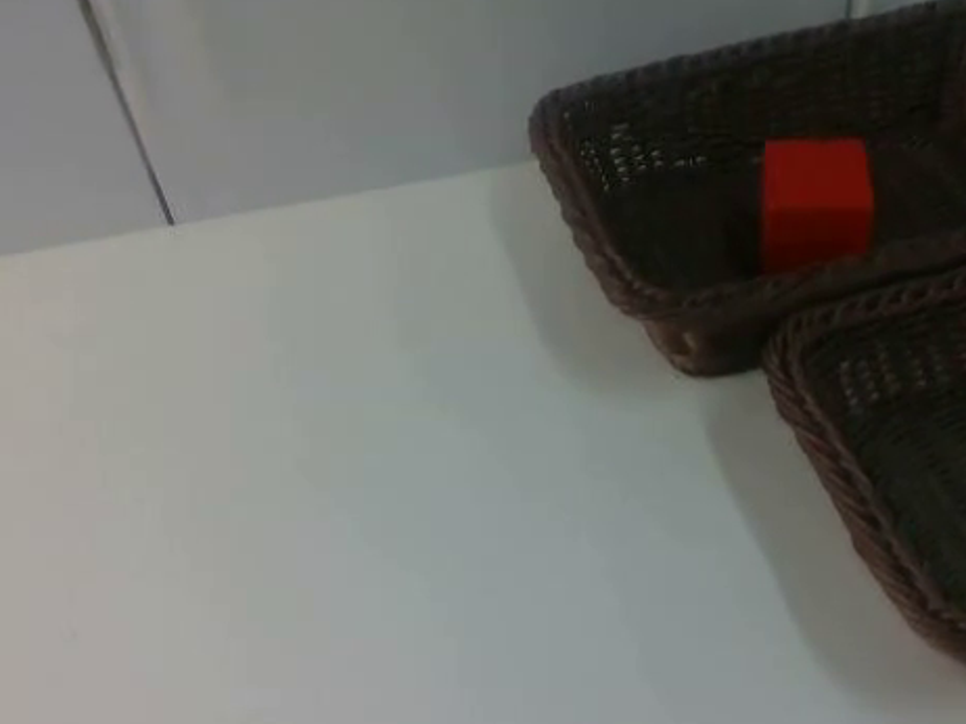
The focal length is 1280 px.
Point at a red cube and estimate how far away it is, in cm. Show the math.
Position in the image: (814, 181)
Edges: (762, 206), (872, 206)
Apparent size = 872 - 762 = 110 px
Real size ≈ 5.1 cm
Distance = focal length * real size / apparent size = 1280 * 5.1 / 110 = 59.3 cm
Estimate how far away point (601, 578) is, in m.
0.548
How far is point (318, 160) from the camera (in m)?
0.719
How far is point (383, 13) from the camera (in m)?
0.668
